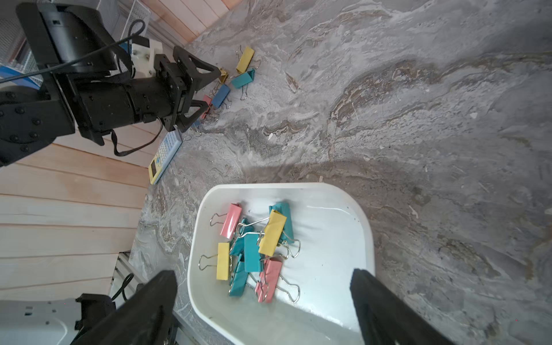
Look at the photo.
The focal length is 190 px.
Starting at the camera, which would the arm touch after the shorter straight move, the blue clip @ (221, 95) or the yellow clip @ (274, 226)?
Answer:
the yellow clip
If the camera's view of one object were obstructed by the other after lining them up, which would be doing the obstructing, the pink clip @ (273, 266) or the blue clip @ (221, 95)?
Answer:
the pink clip
